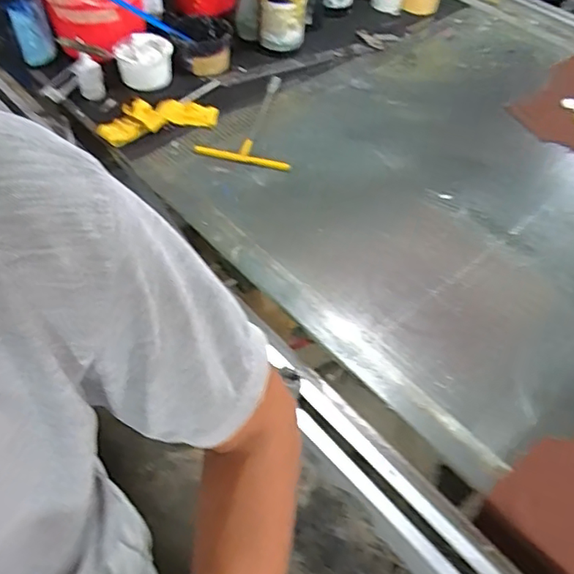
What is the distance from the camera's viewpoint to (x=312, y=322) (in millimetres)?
815

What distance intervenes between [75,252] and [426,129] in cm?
98.2

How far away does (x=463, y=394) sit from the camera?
760mm

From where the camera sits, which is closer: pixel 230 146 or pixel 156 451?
pixel 230 146

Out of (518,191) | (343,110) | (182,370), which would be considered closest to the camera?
(182,370)

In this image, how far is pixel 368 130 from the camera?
43.00 inches

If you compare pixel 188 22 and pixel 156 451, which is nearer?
pixel 188 22

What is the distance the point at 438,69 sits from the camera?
121.4 centimetres

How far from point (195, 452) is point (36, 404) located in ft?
4.113

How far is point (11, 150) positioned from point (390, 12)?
4.437 ft

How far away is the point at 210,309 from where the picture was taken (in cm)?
34.2

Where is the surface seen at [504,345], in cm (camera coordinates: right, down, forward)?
(31.3, 8.5, 81.3)

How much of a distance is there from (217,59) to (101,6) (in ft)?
0.760

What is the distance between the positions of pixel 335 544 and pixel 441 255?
2.672 ft

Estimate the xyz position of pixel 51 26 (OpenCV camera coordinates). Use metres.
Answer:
(-0.447, -0.495, 1.072)

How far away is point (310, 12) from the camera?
4.147 feet

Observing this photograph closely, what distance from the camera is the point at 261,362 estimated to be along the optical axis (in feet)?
1.281

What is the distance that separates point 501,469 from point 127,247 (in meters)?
0.595

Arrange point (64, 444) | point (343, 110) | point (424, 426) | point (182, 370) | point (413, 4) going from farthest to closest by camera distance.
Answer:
1. point (413, 4)
2. point (343, 110)
3. point (424, 426)
4. point (182, 370)
5. point (64, 444)

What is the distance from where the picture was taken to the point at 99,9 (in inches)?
41.64

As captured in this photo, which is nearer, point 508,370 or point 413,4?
point 508,370

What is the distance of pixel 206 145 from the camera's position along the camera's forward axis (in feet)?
3.342

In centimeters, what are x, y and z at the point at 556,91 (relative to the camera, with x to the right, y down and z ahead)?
(58.7, -42.6, 123.0)
